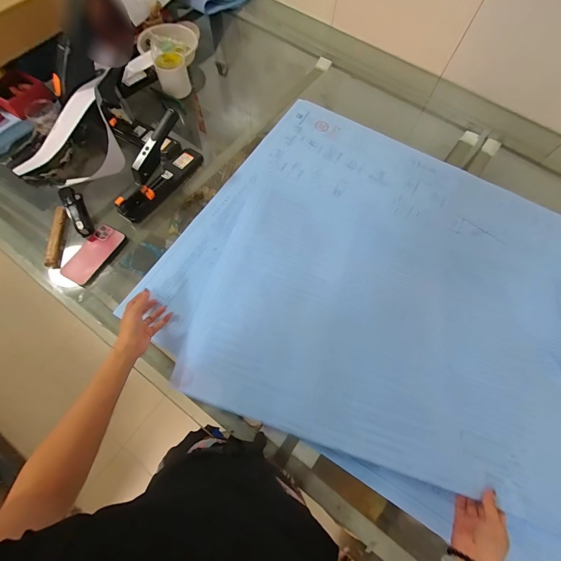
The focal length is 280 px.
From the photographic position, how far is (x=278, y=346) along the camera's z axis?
0.59 meters

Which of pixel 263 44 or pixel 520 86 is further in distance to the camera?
pixel 263 44

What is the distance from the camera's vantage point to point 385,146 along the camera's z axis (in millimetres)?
890

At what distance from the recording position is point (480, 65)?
0.98 meters

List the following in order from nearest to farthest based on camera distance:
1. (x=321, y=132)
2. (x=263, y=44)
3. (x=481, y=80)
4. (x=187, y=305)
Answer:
(x=187, y=305)
(x=321, y=132)
(x=481, y=80)
(x=263, y=44)

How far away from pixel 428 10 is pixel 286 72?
2.530 feet

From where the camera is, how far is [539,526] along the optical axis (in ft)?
1.78

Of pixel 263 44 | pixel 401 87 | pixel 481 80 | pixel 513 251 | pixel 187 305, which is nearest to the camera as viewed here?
pixel 187 305

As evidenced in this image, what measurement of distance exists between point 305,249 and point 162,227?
3.675 feet

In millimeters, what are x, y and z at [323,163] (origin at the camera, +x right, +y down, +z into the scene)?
(132, -358, 867)

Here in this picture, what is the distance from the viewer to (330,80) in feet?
4.47

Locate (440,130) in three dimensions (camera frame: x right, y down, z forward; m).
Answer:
(0.641, -0.603, 1.139)

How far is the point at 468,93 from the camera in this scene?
104.6cm

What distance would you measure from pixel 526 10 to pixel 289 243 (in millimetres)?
1005

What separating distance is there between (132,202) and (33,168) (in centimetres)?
32.6

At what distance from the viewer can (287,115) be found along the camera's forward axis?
93.1 centimetres

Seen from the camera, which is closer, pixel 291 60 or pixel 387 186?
pixel 387 186

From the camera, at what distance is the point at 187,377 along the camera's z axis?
574 mm

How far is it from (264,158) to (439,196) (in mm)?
530

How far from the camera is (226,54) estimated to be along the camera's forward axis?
4.825ft

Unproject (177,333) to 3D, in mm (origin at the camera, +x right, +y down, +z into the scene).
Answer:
(-236, 121, 652)

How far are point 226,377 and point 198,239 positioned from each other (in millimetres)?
365

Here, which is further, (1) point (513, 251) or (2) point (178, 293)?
(1) point (513, 251)
